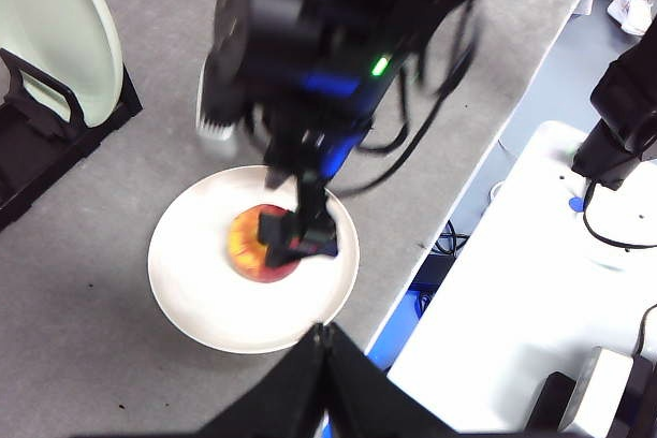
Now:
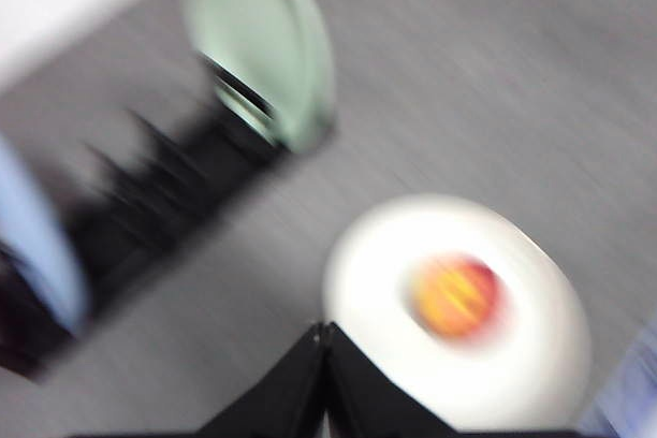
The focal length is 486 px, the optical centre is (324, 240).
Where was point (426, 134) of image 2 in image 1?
hidden
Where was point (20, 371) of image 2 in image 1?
out of view
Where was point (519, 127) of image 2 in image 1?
hidden
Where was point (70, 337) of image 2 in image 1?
out of view
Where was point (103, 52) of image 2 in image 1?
out of view
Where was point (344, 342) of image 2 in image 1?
on the gripper
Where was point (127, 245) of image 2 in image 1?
out of view
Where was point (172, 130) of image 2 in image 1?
out of view
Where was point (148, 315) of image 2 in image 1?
out of view
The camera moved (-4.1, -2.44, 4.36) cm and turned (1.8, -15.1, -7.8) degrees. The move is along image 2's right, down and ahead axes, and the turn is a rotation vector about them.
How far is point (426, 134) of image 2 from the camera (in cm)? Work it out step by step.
Match in image 1: hidden, so can't triangulate
Depth by eye ≈ 54.4 cm
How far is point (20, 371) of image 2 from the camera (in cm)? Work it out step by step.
Match in image 1: out of view, so can't triangulate
Depth by eye ≈ 44.3 cm
